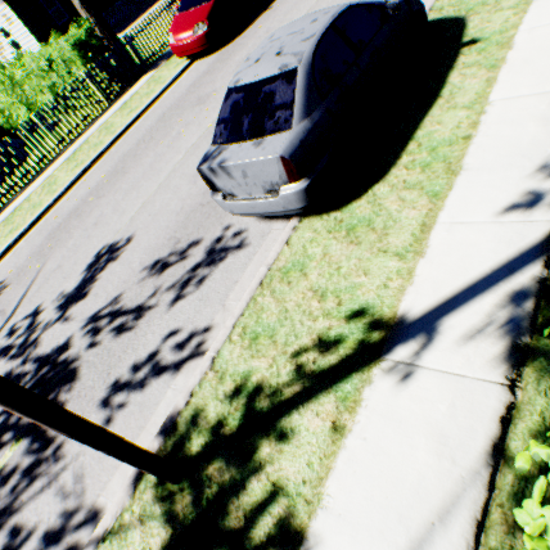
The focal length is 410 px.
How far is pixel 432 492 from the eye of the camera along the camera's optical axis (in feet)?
8.77

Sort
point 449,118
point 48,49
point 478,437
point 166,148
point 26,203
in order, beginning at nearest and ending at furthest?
1. point 478,437
2. point 449,118
3. point 166,148
4. point 26,203
5. point 48,49

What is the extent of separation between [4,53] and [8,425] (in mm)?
35761

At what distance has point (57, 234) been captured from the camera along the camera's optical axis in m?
10.5

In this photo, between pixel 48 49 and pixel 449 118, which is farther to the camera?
pixel 48 49

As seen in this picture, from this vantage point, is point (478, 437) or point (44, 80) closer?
point (478, 437)

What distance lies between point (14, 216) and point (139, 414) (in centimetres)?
1033

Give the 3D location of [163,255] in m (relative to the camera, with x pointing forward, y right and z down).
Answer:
(7.21, -1.83, -0.27)

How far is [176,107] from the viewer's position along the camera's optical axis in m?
12.7

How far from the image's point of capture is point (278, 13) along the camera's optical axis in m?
14.3

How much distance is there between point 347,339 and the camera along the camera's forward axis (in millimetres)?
3970

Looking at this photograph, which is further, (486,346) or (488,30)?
(488,30)

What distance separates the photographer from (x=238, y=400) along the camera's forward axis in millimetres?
4133

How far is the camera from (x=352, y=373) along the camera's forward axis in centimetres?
368

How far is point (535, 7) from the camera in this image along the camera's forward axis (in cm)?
656

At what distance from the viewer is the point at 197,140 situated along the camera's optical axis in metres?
10.1

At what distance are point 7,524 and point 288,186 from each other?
5138mm

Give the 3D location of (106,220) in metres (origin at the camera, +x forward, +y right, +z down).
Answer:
(9.52, -3.60, -1.09)

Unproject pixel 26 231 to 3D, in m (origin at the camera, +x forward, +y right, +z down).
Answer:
(11.62, -6.40, -1.00)

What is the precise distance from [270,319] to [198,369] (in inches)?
39.8

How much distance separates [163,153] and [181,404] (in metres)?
7.62

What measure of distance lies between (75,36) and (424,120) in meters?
15.7

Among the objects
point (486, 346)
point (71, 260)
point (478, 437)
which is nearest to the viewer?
point (478, 437)
